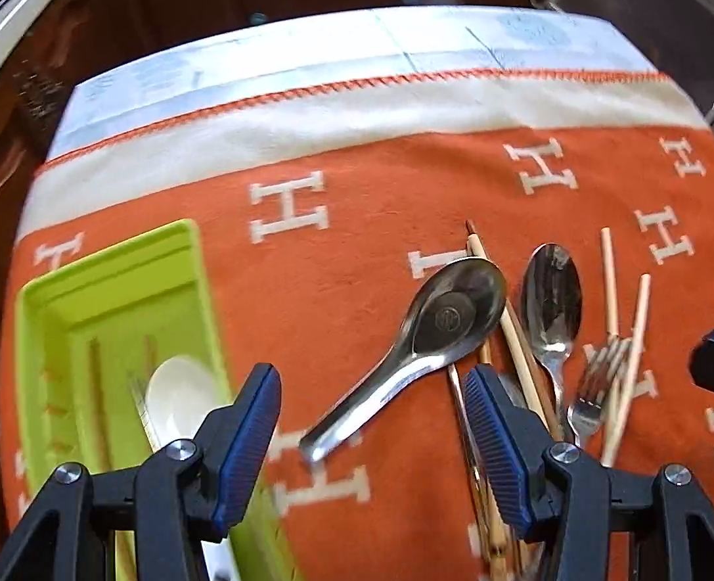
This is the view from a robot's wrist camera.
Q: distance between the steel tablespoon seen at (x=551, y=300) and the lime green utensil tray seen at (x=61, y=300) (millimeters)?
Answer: They're about 272 mm apart.
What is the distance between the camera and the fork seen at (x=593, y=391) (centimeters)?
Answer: Maybe 18.8 cm.
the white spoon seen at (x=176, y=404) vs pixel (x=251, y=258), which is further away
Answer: It's pixel (x=251, y=258).
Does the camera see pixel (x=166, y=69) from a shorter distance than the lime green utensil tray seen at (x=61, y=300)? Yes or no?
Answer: no
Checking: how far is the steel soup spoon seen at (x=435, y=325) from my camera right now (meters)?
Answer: Maybe 0.199 m.
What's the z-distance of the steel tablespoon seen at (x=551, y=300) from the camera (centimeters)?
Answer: I'd say 19.5 cm.
